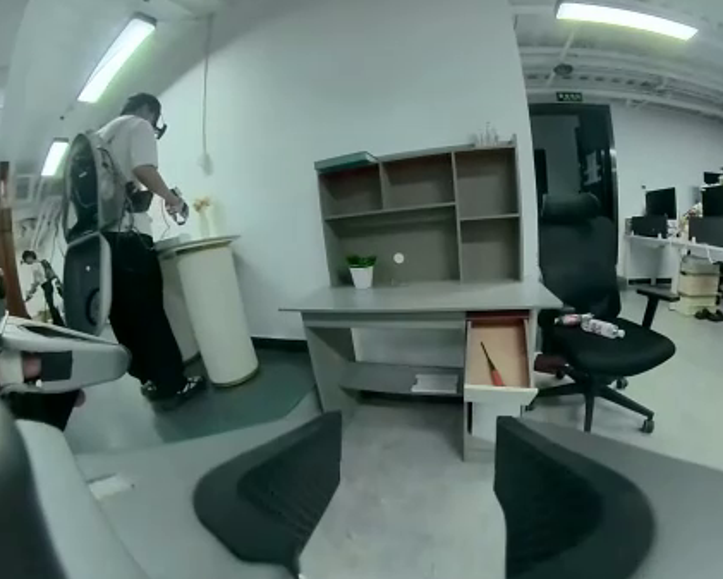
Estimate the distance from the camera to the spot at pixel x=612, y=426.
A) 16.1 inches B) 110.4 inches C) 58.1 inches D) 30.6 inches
D) 30.6 inches
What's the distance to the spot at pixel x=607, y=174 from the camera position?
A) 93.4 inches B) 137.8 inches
A) 93.4 inches
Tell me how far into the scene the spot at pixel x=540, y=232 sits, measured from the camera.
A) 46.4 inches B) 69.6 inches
A) 46.4 inches
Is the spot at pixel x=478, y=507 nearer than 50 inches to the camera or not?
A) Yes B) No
A) Yes
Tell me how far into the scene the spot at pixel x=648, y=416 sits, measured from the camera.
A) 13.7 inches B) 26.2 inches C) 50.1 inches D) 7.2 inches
B) 26.2 inches
